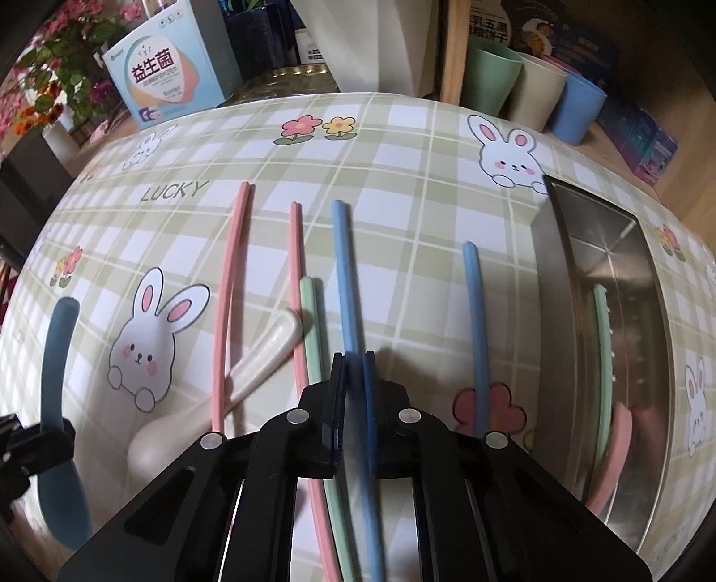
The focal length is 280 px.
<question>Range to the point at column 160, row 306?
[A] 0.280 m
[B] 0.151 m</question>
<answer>B</answer>
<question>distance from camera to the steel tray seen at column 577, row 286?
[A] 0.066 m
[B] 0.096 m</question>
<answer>B</answer>
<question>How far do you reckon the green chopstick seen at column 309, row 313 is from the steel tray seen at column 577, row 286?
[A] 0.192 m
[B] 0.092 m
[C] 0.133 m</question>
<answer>C</answer>
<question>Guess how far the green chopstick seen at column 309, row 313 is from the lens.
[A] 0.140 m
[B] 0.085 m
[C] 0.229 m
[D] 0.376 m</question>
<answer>A</answer>
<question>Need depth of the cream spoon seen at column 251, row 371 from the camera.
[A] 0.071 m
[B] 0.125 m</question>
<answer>B</answer>
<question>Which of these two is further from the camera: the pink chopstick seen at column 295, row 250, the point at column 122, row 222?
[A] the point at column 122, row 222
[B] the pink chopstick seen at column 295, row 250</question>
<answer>A</answer>
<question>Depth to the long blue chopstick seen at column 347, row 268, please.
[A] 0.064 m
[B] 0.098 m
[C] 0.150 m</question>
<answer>C</answer>
